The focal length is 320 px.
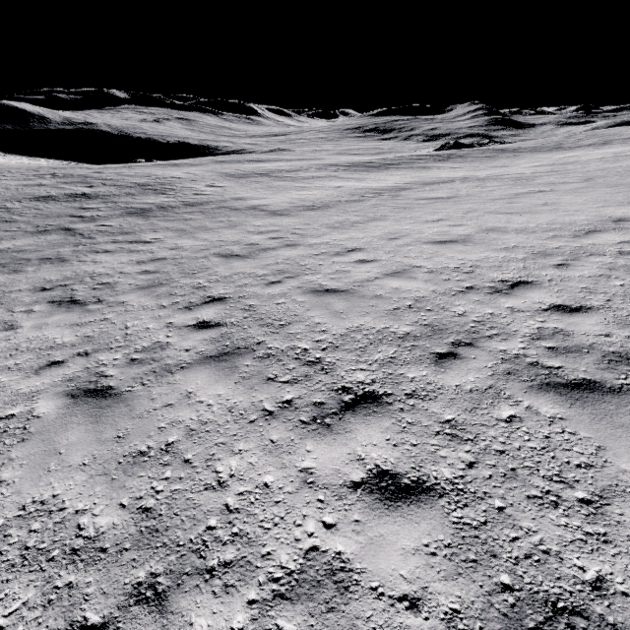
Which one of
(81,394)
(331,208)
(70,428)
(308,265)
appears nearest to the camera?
(70,428)

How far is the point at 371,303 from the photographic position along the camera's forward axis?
18.6 feet

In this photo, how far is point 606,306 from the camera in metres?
4.72

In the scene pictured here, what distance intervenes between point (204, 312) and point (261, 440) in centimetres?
350

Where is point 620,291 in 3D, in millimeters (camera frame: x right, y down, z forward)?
(4908, -371, 5059)

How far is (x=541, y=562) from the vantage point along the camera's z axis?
2088 mm

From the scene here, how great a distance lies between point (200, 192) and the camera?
2077cm

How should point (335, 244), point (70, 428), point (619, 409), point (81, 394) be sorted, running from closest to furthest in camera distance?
point (619, 409)
point (70, 428)
point (81, 394)
point (335, 244)

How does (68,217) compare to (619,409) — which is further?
(68,217)

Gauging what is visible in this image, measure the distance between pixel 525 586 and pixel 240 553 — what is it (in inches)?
75.6

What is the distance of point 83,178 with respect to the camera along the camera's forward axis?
80.0 ft

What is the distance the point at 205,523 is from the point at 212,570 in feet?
1.21

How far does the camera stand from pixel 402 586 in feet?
6.78

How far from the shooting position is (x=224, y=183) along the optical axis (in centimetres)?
2380

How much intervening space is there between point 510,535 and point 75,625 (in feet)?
9.95

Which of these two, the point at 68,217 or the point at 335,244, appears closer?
the point at 335,244

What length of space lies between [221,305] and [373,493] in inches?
183

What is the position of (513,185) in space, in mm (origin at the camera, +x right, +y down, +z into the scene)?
(10203, -6658, 16203)

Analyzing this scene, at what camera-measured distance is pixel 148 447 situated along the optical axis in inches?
131

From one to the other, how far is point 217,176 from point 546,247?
84.6ft

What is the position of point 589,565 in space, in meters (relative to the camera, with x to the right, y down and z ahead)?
(1.78, 1.63, 2.04)

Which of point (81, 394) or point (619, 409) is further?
point (81, 394)

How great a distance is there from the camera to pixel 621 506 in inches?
91.6
